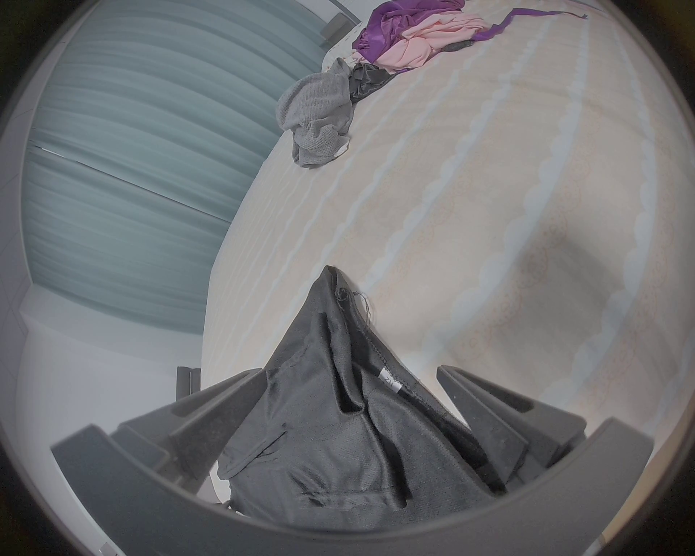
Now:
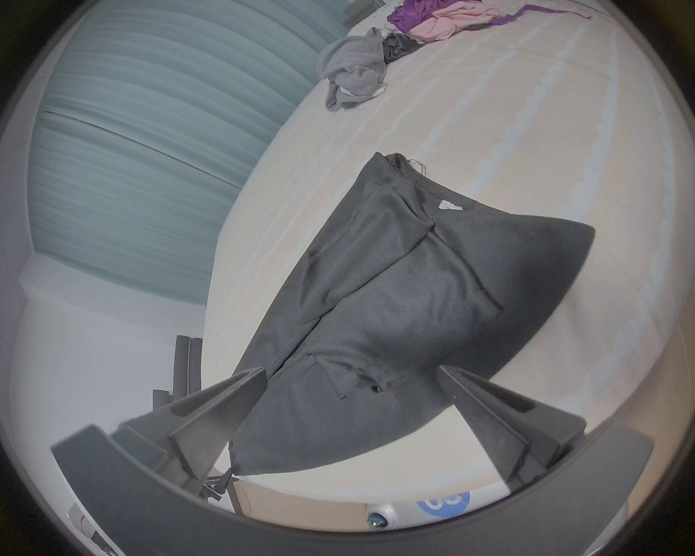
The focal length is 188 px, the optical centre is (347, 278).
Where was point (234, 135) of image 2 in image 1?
[220, 171]
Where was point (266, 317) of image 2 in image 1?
hidden
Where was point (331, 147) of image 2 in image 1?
[293, 224]
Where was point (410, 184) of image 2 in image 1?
[347, 348]
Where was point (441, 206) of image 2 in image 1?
[381, 375]
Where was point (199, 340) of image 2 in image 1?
[198, 370]
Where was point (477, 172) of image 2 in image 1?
[428, 339]
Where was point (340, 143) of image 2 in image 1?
[301, 222]
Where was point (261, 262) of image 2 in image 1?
[241, 339]
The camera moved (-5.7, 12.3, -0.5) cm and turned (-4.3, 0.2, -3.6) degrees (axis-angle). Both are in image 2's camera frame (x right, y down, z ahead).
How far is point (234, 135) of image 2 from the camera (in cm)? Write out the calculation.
Same point in image 1: (220, 171)
Lens distortion: too large to triangulate
Depth: about 103.3 cm
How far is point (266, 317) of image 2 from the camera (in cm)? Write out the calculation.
Same point in image 1: hidden, so can't triangulate
Depth: about 27.3 cm
